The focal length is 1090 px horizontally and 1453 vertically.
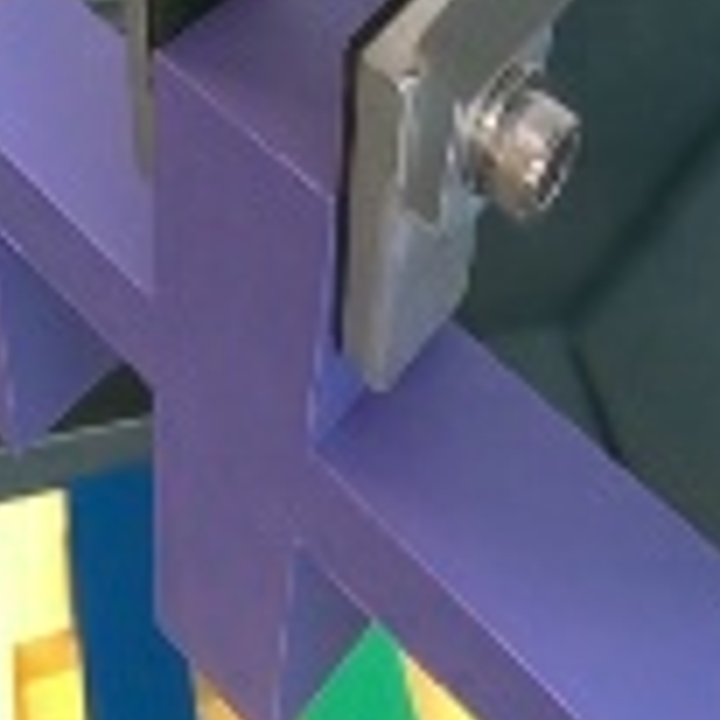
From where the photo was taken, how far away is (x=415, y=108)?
112 millimetres

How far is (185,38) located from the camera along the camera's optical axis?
0.14 metres

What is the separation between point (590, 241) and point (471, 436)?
38.9 centimetres

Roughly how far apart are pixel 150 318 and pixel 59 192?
0.02m

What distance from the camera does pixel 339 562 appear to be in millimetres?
157

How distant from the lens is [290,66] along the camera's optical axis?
0.456 ft

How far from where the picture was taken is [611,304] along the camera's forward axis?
1.746 ft

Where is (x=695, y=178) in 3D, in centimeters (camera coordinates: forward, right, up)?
(52.3, 15.2, 6.2)

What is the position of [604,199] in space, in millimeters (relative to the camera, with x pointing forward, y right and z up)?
(521, 111, 55)

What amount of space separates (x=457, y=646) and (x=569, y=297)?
0.41 metres

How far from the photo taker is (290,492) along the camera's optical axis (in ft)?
0.52

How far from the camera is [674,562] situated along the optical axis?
0.491 ft

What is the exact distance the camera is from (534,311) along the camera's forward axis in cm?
54.2

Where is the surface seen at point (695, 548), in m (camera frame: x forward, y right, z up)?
(0.151, 0.045, -0.019)

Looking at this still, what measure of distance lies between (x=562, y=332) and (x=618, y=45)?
0.371 feet

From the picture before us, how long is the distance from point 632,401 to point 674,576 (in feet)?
1.22

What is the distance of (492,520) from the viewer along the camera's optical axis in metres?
0.15
